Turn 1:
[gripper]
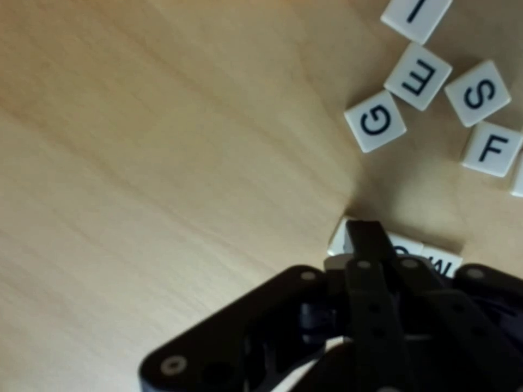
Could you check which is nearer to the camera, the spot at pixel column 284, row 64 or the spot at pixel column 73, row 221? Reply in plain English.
Pretty sure it's the spot at pixel column 284, row 64.
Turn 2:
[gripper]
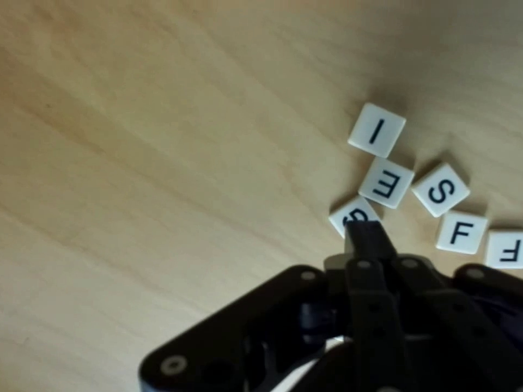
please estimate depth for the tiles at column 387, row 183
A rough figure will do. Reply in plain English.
Depth: 17 centimeters.
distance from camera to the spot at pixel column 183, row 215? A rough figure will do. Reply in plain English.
19 centimeters or so.
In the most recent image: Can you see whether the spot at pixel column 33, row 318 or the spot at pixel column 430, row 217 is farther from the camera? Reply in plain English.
The spot at pixel column 33, row 318 is more distant.
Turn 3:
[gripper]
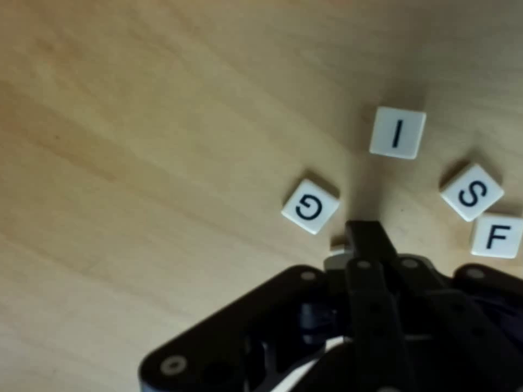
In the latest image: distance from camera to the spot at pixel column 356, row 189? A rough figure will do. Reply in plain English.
I'd say 16 centimeters.
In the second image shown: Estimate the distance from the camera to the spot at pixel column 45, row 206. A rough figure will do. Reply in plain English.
It's 20 centimeters away.
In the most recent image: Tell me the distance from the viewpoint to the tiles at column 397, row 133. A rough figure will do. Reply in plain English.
15 centimeters from the camera.
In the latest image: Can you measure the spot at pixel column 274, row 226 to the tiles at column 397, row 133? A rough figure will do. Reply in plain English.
It comes to 7 centimeters.
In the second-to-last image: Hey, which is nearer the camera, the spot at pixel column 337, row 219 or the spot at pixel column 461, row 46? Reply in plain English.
The spot at pixel column 461, row 46 is closer.
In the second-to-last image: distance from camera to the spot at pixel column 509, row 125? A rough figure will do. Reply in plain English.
16 centimeters or so.
